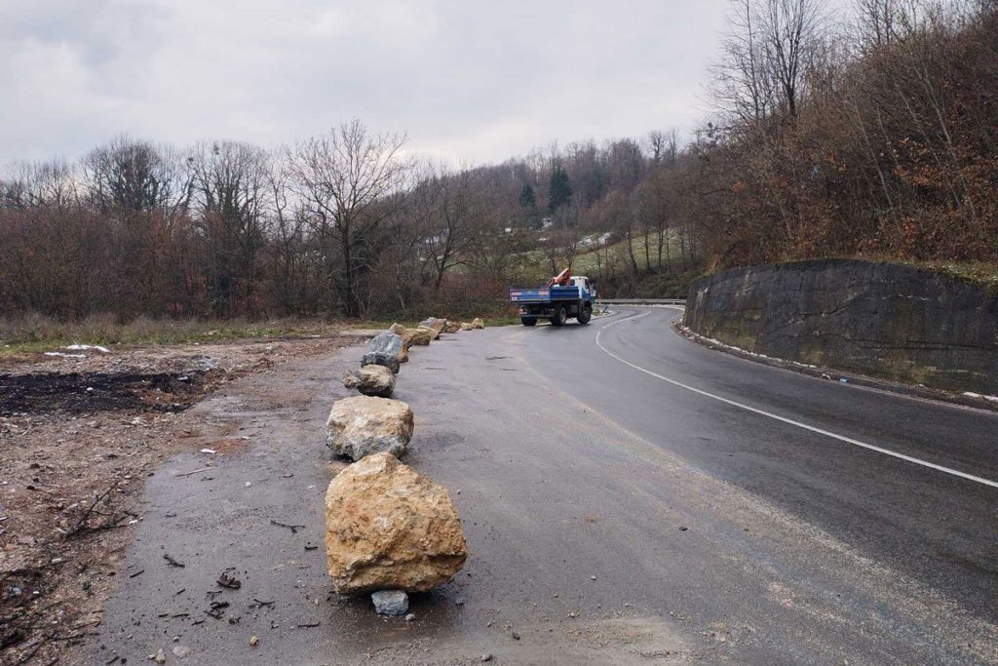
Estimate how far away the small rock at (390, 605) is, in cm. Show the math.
Edge pixels: (372, 603), (409, 603)
Actual span ≈ 22.2 cm
Apparent span = 409 - 372 = 37 px
Focal length ≈ 640 px
Depth = focal length × actual span / apparent span = 640 × 22.2 / 37 = 384.0 cm
